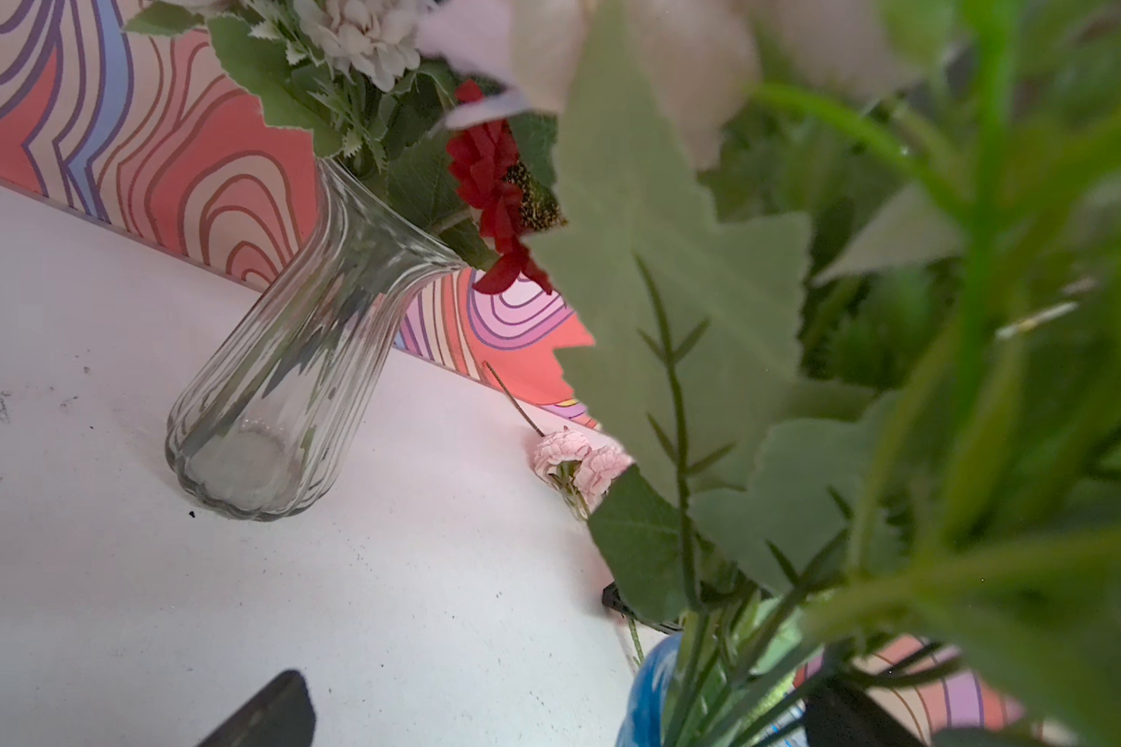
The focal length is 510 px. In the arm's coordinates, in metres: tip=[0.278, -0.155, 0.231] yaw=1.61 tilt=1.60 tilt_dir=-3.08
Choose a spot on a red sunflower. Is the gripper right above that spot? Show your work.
Red sunflower: at (495, 193)
Spot straight below the gripper: below the image
Error right in the image ≈ -0.066 m
Error up in the image ≈ 0.132 m
Image right, in the arm's axes = (cos(yaw), sin(yaw)) = (cos(1.61), sin(1.61)) = (-0.039, 0.999)
Image up, in the arm's axes = (-sin(yaw), cos(yaw)) = (-0.999, -0.039)
Move = error right × image right + error up × image up = -0.066 × (-0.039, 0.999) + 0.132 × (-0.999, -0.039) = (-0.129, -0.071) m
New position = tip + move = (0.278, -0.155) + (-0.129, -0.071) = (0.149, -0.226) m
Distance to move = √((-0.129)² + (-0.071)²) = 0.147 m
Lined up (within 0.02 m)? 0.147 ≥ 0.02, so no
